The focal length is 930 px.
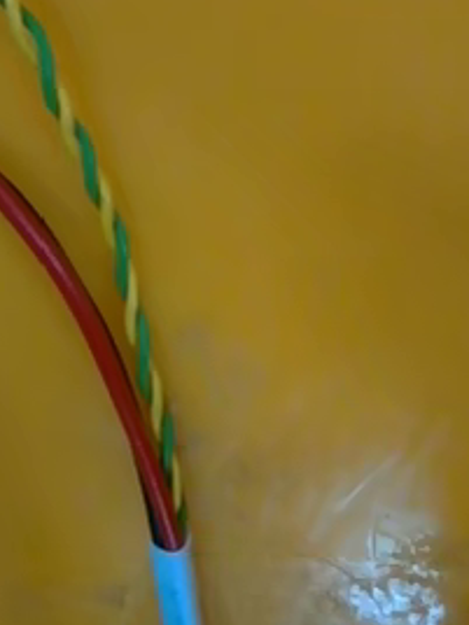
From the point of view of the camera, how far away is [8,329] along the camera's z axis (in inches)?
3.69

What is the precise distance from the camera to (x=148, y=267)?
9.0 centimetres

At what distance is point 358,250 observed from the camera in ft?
0.29

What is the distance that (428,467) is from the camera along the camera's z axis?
0.324 ft

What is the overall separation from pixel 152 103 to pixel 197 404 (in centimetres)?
3.2

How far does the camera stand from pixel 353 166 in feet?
0.27

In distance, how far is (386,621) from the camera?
4.30 inches

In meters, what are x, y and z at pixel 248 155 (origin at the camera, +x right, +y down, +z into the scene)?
(0.001, -0.014, 0.084)

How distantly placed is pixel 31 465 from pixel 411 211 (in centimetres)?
4.9

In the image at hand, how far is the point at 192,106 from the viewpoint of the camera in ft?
0.27

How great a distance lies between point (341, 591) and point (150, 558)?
22 mm

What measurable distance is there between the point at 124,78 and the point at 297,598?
0.06m

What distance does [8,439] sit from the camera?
0.10 meters

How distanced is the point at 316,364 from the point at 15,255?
0.03 meters

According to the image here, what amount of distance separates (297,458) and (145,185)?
0.03 metres

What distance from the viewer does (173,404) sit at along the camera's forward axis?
97mm

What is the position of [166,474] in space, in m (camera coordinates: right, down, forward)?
(-0.007, 0.017, 0.100)

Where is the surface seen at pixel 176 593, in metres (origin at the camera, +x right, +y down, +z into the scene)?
(-0.006, 0.032, 0.106)
